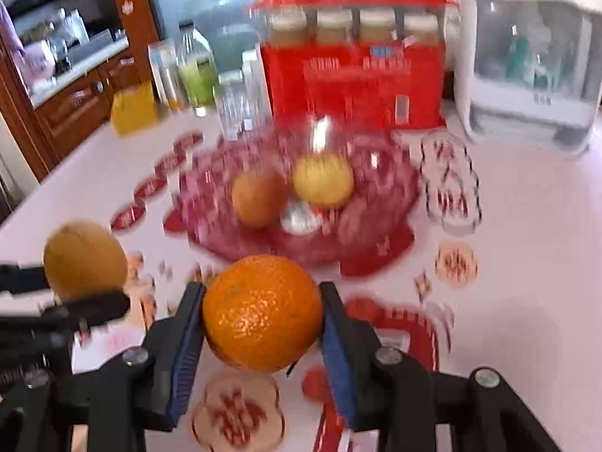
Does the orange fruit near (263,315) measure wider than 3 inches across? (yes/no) no
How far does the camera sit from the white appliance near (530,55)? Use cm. ~34.8 centimeters
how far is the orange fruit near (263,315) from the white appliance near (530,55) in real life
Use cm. ~53.1 centimeters
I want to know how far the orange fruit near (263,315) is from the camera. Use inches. ~3.7 inches
